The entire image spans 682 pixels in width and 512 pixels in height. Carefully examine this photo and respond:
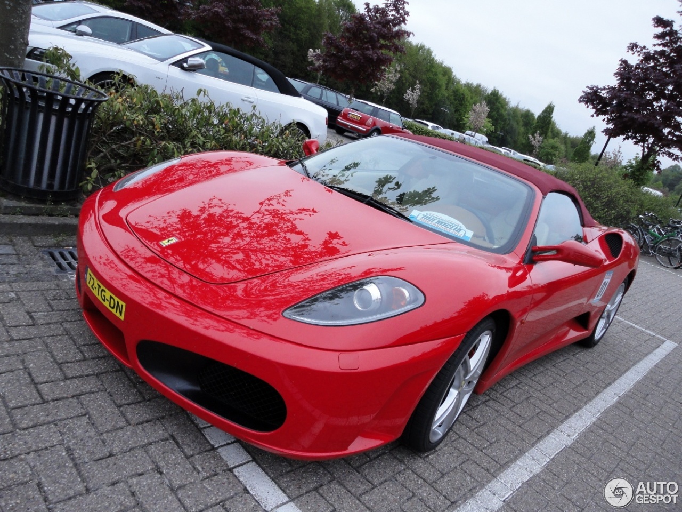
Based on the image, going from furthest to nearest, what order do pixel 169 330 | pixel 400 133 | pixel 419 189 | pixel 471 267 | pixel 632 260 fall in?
pixel 632 260 > pixel 400 133 > pixel 419 189 > pixel 471 267 > pixel 169 330

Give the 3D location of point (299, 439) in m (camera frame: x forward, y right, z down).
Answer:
(1.90, -0.14, 0.64)

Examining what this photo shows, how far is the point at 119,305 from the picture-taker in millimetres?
2039

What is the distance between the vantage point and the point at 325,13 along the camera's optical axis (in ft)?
124

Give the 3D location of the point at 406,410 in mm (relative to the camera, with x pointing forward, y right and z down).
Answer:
(2109, 256, 600)

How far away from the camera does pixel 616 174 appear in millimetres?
14172

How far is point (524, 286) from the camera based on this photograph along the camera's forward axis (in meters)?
2.63

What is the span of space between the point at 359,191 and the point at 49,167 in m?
2.15

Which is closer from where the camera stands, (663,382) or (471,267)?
(471,267)

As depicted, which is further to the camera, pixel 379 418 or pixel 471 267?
pixel 471 267

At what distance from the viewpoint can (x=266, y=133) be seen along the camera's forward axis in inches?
217

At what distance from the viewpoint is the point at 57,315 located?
8.93 ft

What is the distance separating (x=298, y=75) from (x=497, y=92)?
128 ft

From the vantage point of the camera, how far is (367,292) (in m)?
2.06

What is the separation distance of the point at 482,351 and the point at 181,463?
55.1 inches

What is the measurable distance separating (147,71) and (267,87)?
171 cm

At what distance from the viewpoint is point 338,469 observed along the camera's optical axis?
220 cm

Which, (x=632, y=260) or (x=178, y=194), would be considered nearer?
(x=178, y=194)

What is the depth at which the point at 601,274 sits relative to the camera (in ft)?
12.5

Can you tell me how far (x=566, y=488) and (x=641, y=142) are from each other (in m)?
16.7

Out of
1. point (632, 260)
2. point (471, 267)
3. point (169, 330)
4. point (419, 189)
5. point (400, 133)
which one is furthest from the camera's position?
point (632, 260)

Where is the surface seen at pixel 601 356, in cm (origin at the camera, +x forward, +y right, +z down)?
(471, 227, 87)

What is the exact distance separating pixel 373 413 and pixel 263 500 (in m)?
0.49
